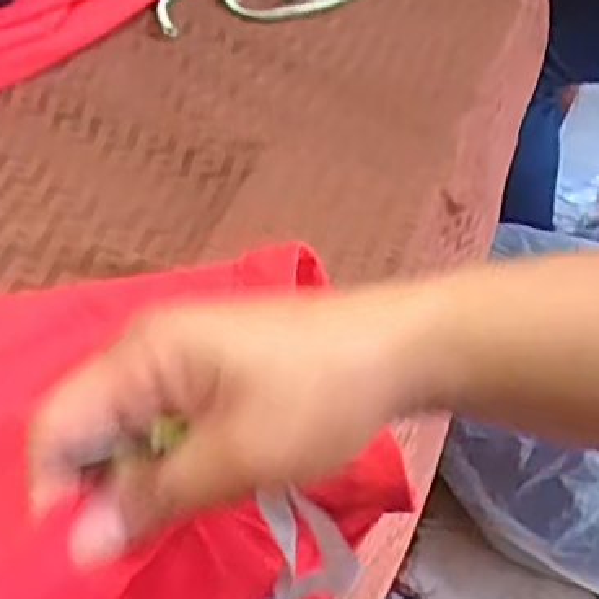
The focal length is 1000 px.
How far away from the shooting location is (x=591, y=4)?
1.120m

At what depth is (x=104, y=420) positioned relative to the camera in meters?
0.282

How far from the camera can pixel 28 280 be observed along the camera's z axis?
1.567 ft

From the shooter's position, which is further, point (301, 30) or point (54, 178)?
point (301, 30)

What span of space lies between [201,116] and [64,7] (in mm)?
145

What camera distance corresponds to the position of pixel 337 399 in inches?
11.13

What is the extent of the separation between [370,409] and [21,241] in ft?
0.847

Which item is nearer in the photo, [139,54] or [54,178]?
[54,178]

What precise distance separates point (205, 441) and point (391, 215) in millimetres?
260

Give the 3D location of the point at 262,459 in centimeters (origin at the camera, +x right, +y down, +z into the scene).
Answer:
(-1.0, 4.4, 27.4)

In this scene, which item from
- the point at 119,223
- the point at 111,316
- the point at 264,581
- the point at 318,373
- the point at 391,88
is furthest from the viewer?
the point at 391,88

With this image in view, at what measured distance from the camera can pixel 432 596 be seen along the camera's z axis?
1099mm

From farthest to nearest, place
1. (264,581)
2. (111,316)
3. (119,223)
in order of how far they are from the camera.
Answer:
(119,223) > (111,316) > (264,581)

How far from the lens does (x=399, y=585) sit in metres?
1.102

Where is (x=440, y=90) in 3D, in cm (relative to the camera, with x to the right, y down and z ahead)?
(8.8, -13.0, 62.5)

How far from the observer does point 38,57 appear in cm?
63.7

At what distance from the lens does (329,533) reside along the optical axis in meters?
0.336

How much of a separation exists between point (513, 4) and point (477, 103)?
119 millimetres

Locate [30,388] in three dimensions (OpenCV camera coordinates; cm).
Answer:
(-10.7, 3.5, 39.9)

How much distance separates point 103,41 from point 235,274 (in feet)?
1.021

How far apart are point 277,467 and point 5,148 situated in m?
0.369

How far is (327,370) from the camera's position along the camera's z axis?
284 mm

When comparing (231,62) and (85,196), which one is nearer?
(85,196)
